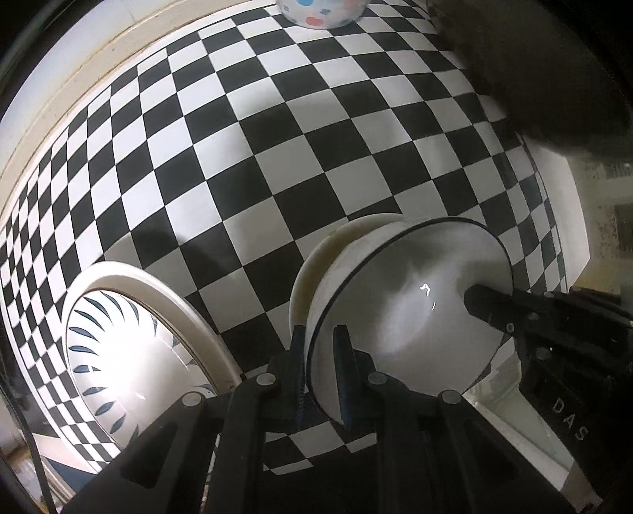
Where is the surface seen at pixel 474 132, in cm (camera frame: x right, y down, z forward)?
(16.9, -14.7, 18.9)

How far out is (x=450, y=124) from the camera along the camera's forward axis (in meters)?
0.187

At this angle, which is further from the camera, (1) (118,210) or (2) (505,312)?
(1) (118,210)

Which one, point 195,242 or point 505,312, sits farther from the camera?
point 195,242

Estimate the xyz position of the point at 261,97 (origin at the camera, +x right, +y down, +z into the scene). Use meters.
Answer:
(-0.051, -0.153, 0.173)

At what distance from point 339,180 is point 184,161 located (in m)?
0.134

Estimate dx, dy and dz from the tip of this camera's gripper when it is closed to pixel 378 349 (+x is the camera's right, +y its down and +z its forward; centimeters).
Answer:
(3.9, 1.7, 1.5)

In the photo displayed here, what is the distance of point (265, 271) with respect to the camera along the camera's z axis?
0.180 metres

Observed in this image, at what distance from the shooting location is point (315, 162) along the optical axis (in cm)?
17.9

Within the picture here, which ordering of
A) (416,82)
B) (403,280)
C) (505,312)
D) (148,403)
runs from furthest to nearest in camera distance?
(416,82)
(148,403)
(403,280)
(505,312)

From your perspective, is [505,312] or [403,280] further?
[403,280]

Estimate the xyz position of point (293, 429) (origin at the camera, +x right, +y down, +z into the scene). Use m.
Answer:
(-0.008, 0.051, 0.065)

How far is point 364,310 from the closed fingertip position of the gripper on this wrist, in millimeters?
30

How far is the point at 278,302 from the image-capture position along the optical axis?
18.2 centimetres

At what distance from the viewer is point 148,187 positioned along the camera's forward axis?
0.552ft

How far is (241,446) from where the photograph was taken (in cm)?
4.6

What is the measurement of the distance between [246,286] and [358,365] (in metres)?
0.118

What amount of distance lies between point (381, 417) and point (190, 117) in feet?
0.832

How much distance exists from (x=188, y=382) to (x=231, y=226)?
128mm

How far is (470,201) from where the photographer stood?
0.192 meters

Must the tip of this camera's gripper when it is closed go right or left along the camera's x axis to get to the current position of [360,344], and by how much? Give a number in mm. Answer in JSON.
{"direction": "right", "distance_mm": 26}

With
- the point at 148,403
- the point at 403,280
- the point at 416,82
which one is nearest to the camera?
the point at 403,280

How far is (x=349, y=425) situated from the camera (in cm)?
6.5

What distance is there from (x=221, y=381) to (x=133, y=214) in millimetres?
165

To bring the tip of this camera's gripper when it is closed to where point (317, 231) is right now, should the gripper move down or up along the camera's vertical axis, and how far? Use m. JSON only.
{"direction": "up", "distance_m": 0.063}

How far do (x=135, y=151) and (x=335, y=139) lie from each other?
7.57 inches

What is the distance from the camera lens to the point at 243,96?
17.1cm
